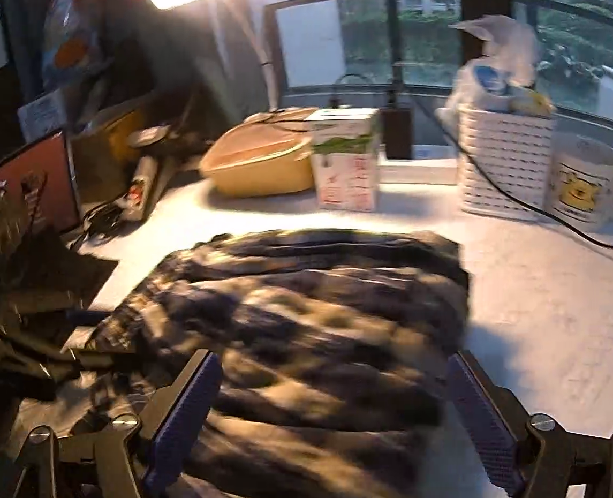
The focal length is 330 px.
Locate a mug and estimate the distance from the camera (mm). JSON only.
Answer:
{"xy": [583, 179], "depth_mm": 232}

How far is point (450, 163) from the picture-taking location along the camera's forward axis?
1.198ft

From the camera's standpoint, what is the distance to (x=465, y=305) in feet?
0.573

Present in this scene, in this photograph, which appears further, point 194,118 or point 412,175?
point 194,118

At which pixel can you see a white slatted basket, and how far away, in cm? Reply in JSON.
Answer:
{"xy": [503, 163], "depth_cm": 26.9}

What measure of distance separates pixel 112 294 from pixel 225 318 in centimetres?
21.8

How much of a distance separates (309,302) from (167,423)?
0.357ft

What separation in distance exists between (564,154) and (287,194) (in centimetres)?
32.4

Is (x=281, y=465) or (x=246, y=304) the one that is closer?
(x=281, y=465)

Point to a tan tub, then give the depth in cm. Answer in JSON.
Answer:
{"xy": [257, 163], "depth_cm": 35.8}

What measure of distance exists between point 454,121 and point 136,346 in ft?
1.119

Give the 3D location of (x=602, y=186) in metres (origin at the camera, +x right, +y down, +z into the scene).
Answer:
(0.291, -0.069, 0.223)

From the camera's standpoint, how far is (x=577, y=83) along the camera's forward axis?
1.305 metres

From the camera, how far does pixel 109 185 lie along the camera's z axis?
479 mm

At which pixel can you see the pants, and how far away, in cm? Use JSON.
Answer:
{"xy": [316, 329], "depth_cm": 15.8}

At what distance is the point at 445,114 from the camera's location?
0.989 ft

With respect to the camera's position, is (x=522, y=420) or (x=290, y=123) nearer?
(x=522, y=420)

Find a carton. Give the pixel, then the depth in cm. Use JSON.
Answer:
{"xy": [348, 157], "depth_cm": 32.5}

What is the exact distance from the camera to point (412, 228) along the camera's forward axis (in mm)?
315

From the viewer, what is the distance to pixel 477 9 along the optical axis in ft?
0.939

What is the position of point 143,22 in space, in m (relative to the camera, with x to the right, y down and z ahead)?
(-0.263, -0.355, 0.378)

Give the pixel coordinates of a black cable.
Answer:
(578, 232)

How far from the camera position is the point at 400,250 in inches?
7.06
